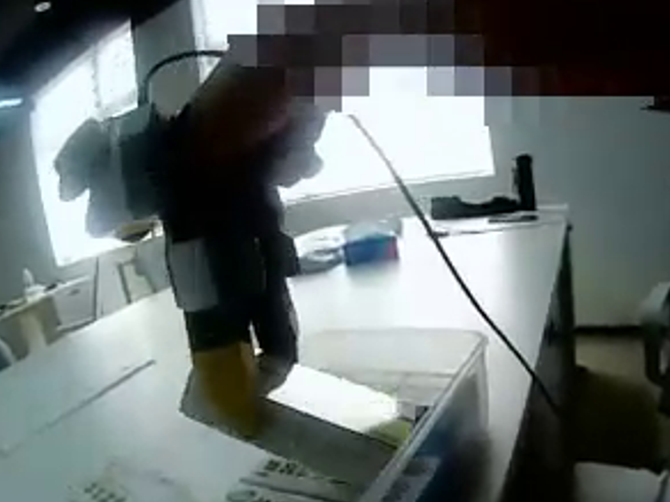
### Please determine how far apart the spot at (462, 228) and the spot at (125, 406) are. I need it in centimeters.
115.9 centimeters

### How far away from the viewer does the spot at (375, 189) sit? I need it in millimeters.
2598 millimeters

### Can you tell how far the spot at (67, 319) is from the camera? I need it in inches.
123.7 inches

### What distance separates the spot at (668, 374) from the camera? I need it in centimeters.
97.2 centimeters

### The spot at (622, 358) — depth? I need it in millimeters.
1840 millimeters

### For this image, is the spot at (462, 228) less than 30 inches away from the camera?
Nope

